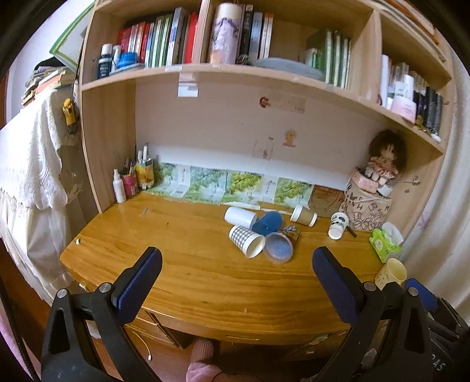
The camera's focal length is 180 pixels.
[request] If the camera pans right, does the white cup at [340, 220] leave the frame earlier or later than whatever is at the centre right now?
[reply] later
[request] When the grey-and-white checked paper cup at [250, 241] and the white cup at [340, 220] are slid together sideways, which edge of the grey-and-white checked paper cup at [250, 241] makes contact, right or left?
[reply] right
